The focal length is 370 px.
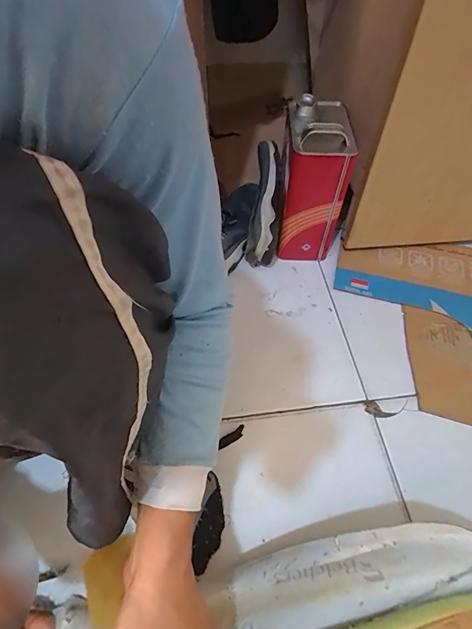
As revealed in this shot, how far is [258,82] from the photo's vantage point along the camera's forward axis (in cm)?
84.9

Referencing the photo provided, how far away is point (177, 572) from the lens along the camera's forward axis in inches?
10.70

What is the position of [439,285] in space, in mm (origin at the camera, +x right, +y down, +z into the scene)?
(404, -57, 725)

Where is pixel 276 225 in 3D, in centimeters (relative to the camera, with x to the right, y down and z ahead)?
(7.6, -16.6, 68.5)

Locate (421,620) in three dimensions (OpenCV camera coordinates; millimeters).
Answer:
(162, 267, 320)

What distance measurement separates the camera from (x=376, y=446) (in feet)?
1.784

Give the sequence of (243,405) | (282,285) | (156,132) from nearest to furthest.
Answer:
(156,132)
(243,405)
(282,285)

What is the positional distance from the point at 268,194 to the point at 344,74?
0.248 metres

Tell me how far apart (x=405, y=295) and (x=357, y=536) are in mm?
449

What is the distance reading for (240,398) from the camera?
579 mm

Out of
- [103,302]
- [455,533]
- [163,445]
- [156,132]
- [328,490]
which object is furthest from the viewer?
[328,490]

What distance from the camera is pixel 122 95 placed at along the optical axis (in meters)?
0.167

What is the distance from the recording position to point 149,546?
28.2cm

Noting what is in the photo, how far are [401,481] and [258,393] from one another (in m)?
0.235

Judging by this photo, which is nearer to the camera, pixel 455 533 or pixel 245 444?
pixel 455 533

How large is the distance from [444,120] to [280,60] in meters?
0.390

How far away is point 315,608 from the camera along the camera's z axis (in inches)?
13.44

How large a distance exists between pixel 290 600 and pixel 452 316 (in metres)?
0.548

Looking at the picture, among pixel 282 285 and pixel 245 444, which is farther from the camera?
pixel 282 285

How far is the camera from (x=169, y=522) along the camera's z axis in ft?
0.935

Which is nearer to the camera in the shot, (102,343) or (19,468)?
(102,343)

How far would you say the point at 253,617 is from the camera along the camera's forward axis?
0.350 metres
